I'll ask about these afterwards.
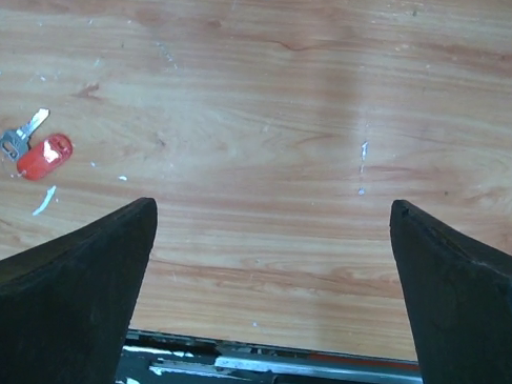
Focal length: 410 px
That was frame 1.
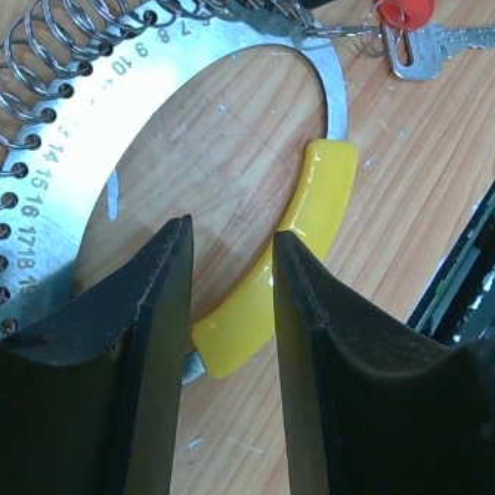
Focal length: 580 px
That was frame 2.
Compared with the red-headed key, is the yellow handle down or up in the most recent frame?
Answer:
Down
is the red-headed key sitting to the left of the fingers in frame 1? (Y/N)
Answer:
Y
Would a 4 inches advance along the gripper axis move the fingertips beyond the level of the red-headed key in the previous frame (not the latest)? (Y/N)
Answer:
N
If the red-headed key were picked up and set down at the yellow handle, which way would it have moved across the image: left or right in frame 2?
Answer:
Left
